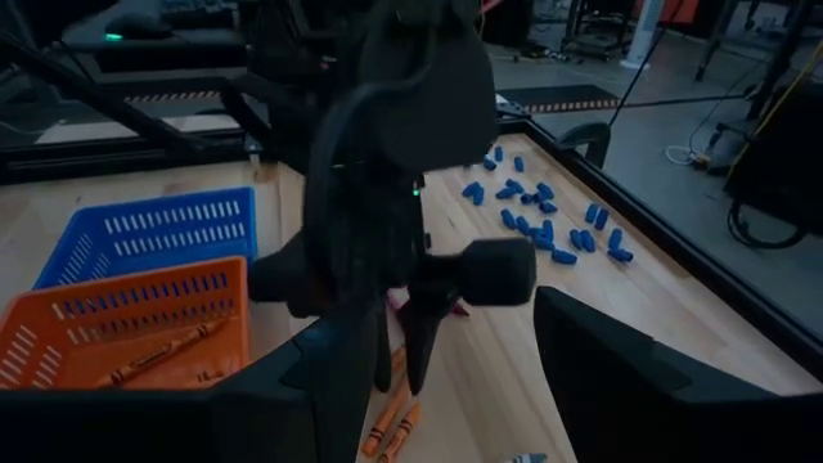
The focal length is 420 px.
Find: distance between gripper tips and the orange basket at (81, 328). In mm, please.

334

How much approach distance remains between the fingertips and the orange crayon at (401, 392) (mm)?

145

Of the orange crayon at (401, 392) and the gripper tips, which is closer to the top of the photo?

the gripper tips

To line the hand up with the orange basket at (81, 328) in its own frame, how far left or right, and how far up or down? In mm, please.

left by 262, down by 120

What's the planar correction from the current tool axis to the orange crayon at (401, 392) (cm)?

left by 2.2, down by 15.8

